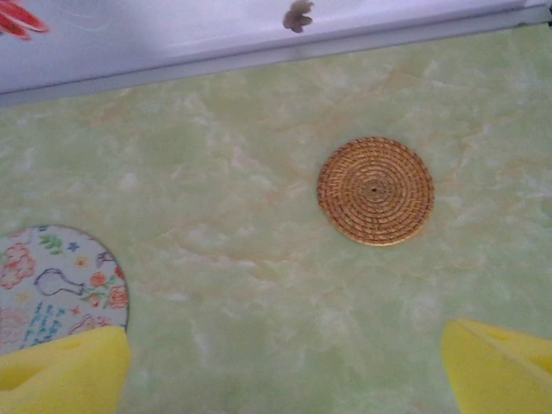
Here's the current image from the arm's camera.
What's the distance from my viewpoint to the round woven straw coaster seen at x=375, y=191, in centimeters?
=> 31.5 cm
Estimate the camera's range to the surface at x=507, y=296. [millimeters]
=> 284 mm
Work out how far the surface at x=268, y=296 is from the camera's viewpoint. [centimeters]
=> 29.9 cm
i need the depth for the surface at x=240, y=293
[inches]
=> 11.9 in
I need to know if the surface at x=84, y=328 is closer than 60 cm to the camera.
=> yes
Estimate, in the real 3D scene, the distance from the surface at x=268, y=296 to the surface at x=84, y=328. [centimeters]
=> 17.0 cm
